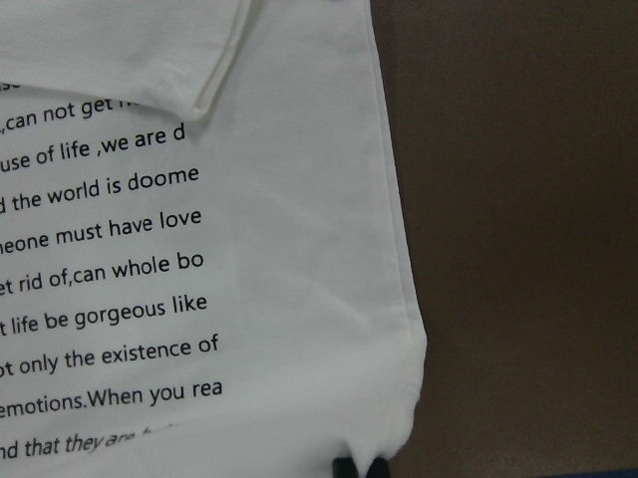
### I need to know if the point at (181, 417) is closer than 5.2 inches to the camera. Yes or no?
no

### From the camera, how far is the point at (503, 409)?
8.9 inches

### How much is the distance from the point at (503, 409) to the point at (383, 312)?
3.0 inches

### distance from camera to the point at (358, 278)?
9.1 inches

